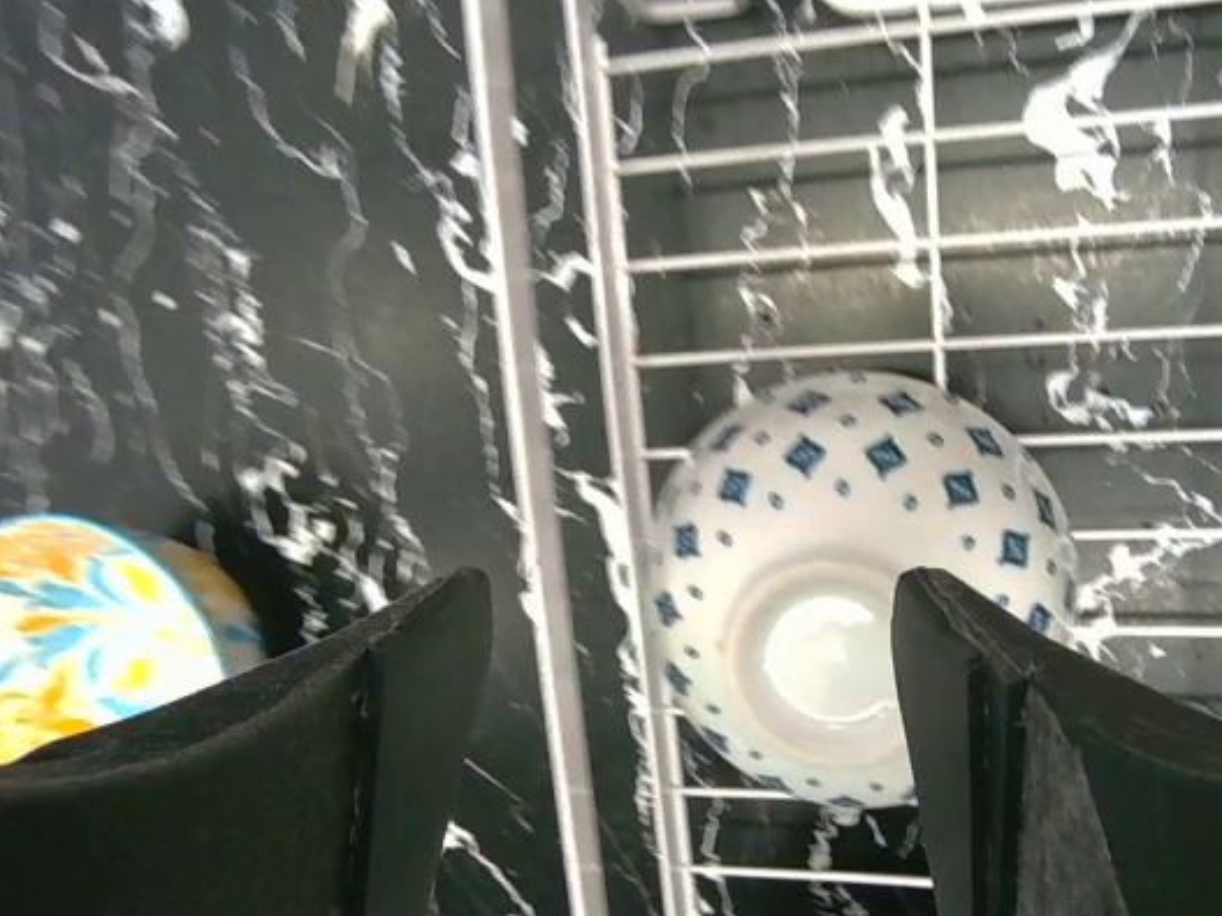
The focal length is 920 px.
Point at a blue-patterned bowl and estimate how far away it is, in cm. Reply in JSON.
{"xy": [840, 483], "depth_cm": 20.7}
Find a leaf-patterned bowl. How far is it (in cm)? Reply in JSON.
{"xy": [103, 636], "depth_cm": 35.6}
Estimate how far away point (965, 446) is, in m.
0.21
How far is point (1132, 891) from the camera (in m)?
0.07
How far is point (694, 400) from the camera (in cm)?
30.1
